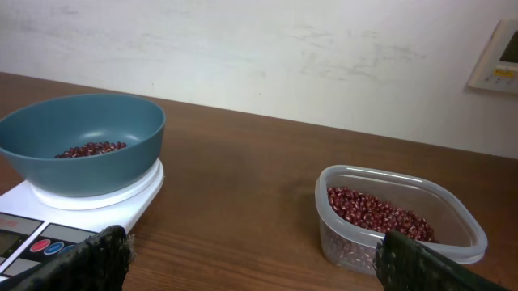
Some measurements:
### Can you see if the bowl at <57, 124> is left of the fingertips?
yes

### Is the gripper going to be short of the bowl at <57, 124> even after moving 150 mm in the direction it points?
yes

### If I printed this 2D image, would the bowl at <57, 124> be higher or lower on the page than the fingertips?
higher

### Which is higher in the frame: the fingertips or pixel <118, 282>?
the fingertips

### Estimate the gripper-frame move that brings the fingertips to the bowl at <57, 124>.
left by 263 mm, down by 46 mm, forward by 247 mm

